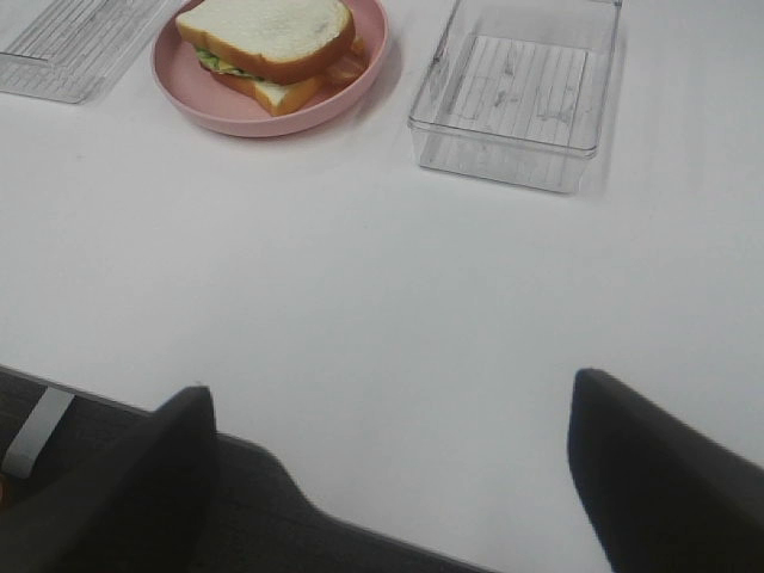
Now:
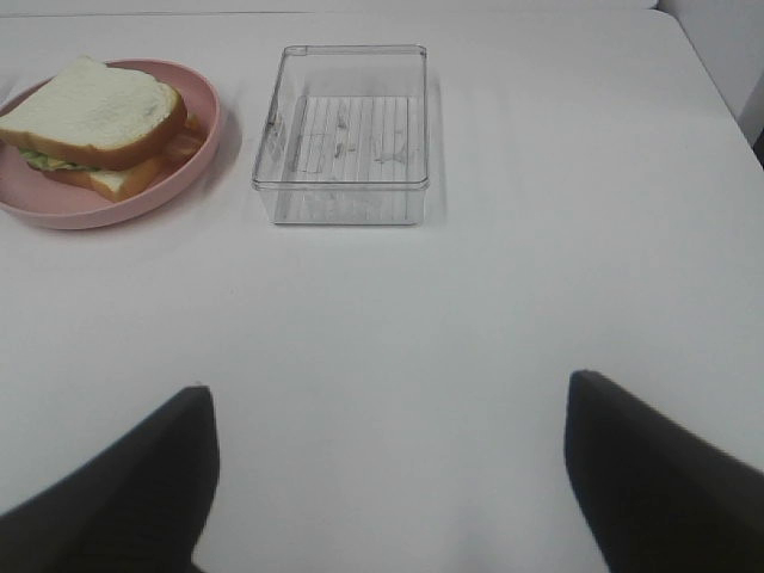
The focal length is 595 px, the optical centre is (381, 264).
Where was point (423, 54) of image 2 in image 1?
[617, 4]
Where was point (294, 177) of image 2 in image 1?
[447, 120]
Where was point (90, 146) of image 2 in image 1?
[259, 55]
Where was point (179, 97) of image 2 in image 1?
[351, 17]
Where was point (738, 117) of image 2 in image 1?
out of view
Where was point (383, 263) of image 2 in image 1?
[524, 228]
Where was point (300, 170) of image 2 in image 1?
[455, 113]
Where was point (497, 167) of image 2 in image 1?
[674, 147]
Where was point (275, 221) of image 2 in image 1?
[420, 163]
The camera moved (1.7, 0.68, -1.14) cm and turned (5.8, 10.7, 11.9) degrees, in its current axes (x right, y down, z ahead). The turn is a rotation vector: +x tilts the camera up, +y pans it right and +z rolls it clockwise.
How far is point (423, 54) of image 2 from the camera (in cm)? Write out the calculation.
Match in image 1: (617, 4)
Lens distortion: small
With the camera's turn undone = (617, 4) rotated by (-5.8, -10.7, -11.9) degrees = (443, 54)
Disparity in x = 443 - 423 = 20 px
Pixels from centre = 443 - 381 = 62 px
Depth = (focal length * move right - pixels from centre * move ahead) / disparity = (595 * 1.7 - 62 * (-1.14)) / 20 = (1011.5 - (-70.68)) / 20 = 1082.18 / 20 = 54.1 cm
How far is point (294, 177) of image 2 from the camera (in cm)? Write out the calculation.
Match in image 1: (447, 120)
Lens distortion: small
With the camera's turn undone = (447, 120) rotated by (-5.8, -10.7, -11.9) degrees = (312, 183)
Disparity in x = 312 - 294 = 18 px
Pixels from centre = 312 - 381 = -69 px
Depth = (focal length * move right - pixels from centre * move ahead) / disparity = (595 * 1.7 - (-69) * (-1.14)) / 18 = (1011.5 - 78.66) / 18 = 932.84 / 18 = 51.8 cm
